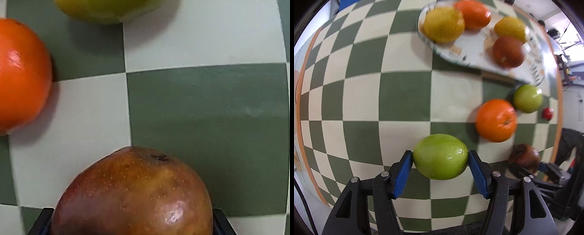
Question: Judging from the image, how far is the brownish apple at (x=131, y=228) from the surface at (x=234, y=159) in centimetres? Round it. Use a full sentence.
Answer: The surface at (x=234, y=159) lies at a distance from the brownish apple at (x=131, y=228) of about 7 cm.

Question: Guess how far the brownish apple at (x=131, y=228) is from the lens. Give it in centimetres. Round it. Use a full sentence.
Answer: The estimated depth of the brownish apple at (x=131, y=228) from the camera is 7 cm.

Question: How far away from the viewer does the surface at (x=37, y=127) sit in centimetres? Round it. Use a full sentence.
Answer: Along the camera's viewing axis, the surface at (x=37, y=127) is 15 cm out.

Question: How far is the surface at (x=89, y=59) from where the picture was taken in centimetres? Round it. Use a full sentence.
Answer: Judging by eye, the surface at (x=89, y=59) is 14 cm from the camera.

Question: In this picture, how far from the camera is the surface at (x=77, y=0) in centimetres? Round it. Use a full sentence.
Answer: The distance between the camera and the surface at (x=77, y=0) comes out to 10 cm.

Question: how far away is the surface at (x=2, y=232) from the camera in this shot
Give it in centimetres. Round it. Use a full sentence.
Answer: Measured from the camera, the surface at (x=2, y=232) is 16 cm away.

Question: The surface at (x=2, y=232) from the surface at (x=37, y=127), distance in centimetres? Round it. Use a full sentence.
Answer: As the crow flies, the surface at (x=2, y=232) to the surface at (x=37, y=127) is 8 cm.

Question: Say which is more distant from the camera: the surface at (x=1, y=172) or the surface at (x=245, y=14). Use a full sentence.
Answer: Out of the surface at (x=1, y=172) and the surface at (x=245, y=14), the one further from the camera is the surface at (x=1, y=172).

